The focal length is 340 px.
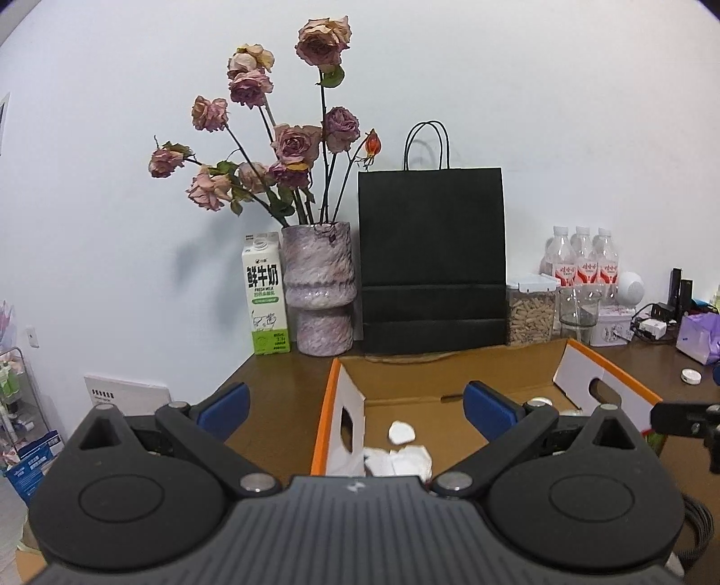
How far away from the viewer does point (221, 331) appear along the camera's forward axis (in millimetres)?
765

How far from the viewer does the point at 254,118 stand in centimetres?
64.2

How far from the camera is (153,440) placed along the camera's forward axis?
81mm

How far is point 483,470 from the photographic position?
6.3cm

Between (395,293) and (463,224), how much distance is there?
16.8 cm

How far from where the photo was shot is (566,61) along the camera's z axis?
0.52 metres

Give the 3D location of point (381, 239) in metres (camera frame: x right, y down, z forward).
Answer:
(0.041, -0.106, 0.568)

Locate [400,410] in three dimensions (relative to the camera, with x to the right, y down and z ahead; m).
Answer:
(0.054, 0.139, 0.413)

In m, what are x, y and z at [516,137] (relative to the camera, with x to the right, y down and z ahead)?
(0.335, -0.346, 0.589)

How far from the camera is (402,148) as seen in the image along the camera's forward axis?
62.6 cm

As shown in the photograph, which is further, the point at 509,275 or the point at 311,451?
the point at 509,275

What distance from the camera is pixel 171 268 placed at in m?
0.75

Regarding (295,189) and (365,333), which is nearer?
(295,189)

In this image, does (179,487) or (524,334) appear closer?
(179,487)

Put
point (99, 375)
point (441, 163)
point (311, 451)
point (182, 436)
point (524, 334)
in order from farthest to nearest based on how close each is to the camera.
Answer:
point (99, 375)
point (441, 163)
point (524, 334)
point (311, 451)
point (182, 436)

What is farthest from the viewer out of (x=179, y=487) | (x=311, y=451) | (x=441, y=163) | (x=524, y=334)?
(x=441, y=163)

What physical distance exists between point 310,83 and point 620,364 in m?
0.82

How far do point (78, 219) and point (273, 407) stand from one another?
0.91 meters

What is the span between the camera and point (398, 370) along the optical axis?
42.3 cm

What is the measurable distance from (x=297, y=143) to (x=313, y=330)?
330mm

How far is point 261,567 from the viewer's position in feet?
0.12

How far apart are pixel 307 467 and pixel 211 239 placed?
586 mm

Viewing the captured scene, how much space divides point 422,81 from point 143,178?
71.7cm
